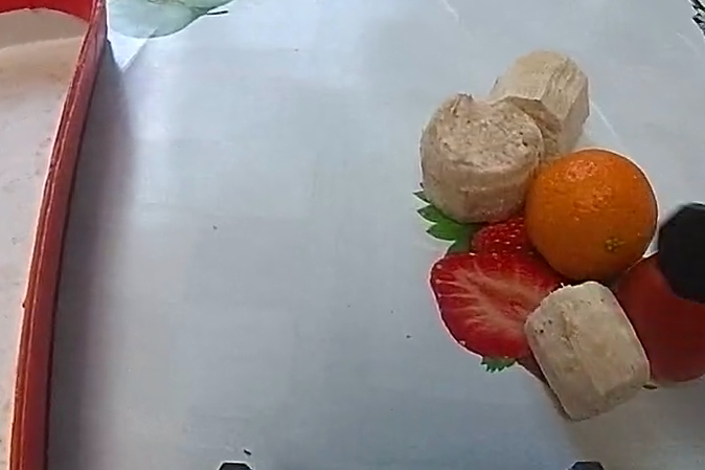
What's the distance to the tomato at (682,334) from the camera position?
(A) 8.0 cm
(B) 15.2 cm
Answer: B
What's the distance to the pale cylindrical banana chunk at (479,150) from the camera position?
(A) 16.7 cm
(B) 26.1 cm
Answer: A
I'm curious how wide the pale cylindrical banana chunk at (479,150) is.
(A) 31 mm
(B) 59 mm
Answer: A
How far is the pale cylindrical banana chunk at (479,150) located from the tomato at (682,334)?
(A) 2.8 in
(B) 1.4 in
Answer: A
